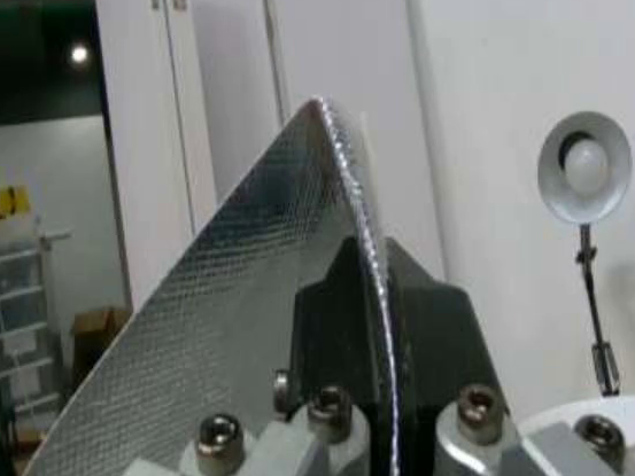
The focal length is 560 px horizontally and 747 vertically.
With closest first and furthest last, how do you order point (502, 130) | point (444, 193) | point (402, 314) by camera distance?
point (402, 314)
point (502, 130)
point (444, 193)

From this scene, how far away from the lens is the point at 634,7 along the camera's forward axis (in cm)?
97.3

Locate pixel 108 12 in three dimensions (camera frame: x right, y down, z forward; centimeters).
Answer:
(-52.7, -42.9, 142.6)

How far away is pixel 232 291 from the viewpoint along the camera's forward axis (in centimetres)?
17.5

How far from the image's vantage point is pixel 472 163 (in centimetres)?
140.3

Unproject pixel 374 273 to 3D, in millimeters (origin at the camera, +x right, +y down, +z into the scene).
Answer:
(12, 6, 115)

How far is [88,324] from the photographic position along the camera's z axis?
431.0 centimetres

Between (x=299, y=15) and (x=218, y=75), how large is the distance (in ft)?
0.76

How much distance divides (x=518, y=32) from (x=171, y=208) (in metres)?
0.81

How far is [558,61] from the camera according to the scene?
3.719 ft

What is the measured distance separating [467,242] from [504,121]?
27.0cm

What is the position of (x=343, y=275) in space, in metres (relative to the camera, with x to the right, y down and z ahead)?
(0.006, 0.006, 0.119)

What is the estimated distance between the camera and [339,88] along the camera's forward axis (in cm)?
144.4

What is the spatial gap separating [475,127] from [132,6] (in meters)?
0.83

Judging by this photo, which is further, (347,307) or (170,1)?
(170,1)

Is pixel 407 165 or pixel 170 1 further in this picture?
pixel 407 165

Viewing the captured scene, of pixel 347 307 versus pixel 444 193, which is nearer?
pixel 347 307

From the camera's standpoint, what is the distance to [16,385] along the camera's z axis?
360.9cm

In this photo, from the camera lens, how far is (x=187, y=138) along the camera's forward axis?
3.919ft

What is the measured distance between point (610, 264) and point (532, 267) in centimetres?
20.2

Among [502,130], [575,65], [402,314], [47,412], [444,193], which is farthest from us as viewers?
[47,412]

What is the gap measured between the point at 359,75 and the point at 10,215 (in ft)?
10.69

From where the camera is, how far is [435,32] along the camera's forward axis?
148.3cm
